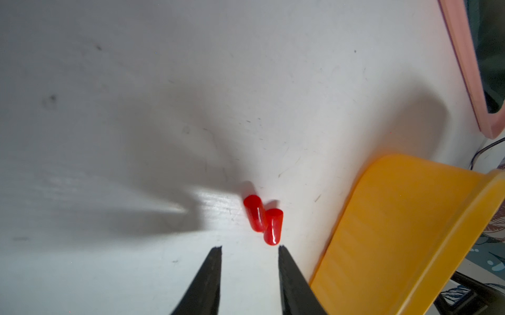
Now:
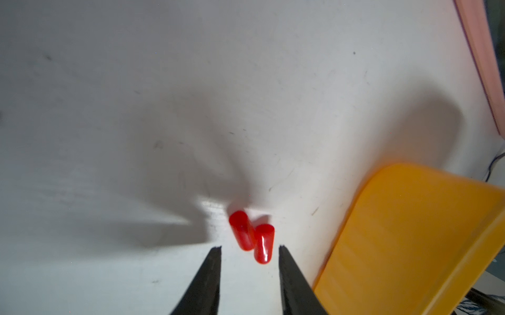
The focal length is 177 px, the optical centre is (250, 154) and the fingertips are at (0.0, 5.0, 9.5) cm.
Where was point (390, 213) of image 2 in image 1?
[386, 198]
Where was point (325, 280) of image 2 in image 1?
[326, 265]
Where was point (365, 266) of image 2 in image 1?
[364, 248]
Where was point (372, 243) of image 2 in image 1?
[369, 226]
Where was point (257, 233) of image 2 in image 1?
[268, 216]
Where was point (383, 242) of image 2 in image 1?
[379, 224]
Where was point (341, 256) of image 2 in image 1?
[342, 241]
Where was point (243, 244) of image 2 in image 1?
[255, 225]
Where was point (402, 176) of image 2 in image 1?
[396, 164]
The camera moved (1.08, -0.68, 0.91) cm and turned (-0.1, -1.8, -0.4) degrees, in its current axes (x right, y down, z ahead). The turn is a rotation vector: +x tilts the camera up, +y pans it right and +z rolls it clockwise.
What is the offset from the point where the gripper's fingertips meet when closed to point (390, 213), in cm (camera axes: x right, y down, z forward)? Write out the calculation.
Match in image 1: (386, 198)
Lens distortion: small
Corrected for the turn = (386, 198) rotated by (0.1, 1.8, 0.4) degrees = (395, 200)
Shift in y = 200 - 213 = -13 px
Pixels from centre = 200 - 154 = 46 px
Depth = (focal length * move down - pixels from centre * move ahead) / shift = (177 * (-0.68) - 46 * 0.91) / (-13) = (-120.36 - 41.86) / (-13) = -162.22 / (-13) = 12.5 cm
Right of the camera ~ 10.0 cm
Down from the camera ~ 3.9 cm
Offset = (right, down, depth) - fingertips = (10.0, 3.9, 12.5) - (0.0, 5.0, 9.5) = (10.0, -1.1, 3.0) cm
Would the fingertips close on that exact spot? no
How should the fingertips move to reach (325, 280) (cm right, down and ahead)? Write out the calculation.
Match in image 1: (326, 265)
Lens distortion: small
Corrected for the turn = (326, 265) rotated by (0.1, 1.8, 0.4) degrees = (332, 267)
Shift in y = 267 - 280 = -13 px
Pixels from centre = 267 - 154 = 113 px
Depth = (focal length * move down - pixels from centre * move ahead) / shift = (177 * (-0.68) - 113 * 0.91) / (-13) = (-120.36 - 102.83) / (-13) = -223.19 / (-13) = 17.2 cm
Right of the camera ~ 7.4 cm
Down from the camera ~ 11.5 cm
Offset = (right, down, depth) - fingertips = (7.4, 11.5, 17.2) - (0.0, 5.0, 9.5) = (7.4, 6.5, 7.7) cm
Would the fingertips close on that exact spot? no
